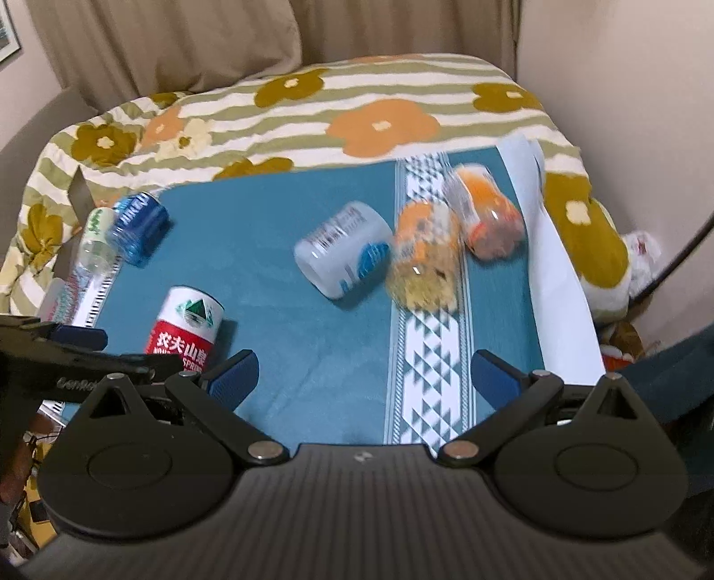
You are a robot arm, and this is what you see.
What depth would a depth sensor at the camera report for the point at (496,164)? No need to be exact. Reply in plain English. The distance between the camera and the point at (496,164) comes out to 381 millimetres.
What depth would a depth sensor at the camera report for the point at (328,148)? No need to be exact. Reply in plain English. The distance between the camera and the point at (328,148) comes out to 747 millimetres.
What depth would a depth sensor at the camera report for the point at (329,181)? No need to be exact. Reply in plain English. The distance between the camera and the point at (329,181) comes out to 403 millimetres.
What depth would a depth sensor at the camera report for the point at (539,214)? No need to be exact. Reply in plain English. The distance between the camera and the point at (539,214) comes out to 260 millimetres.
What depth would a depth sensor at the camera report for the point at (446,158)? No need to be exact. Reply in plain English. The distance between the camera and the point at (446,158) comes out to 403 millimetres.
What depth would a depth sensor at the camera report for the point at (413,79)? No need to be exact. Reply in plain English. The distance between the camera and the point at (413,79) comes out to 890 millimetres.
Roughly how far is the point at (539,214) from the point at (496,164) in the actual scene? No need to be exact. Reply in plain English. Measured in 3D, the distance from the point at (539,214) to the point at (496,164) is 151 millimetres.
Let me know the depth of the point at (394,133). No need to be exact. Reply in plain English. From the viewpoint of this photo, the point at (394,133) is 743 millimetres away.
